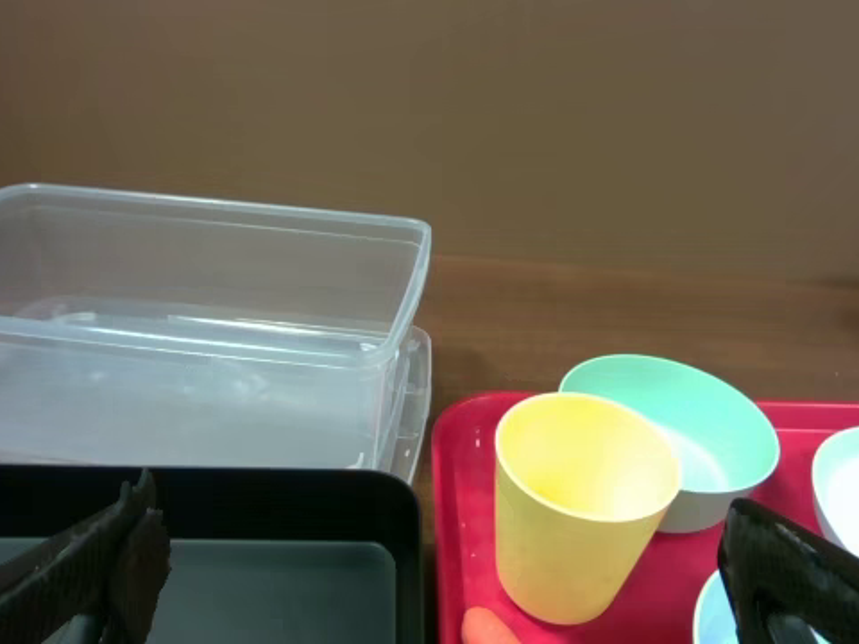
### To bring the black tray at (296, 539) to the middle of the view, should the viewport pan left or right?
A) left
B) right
A)

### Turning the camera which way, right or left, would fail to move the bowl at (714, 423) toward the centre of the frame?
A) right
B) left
B)

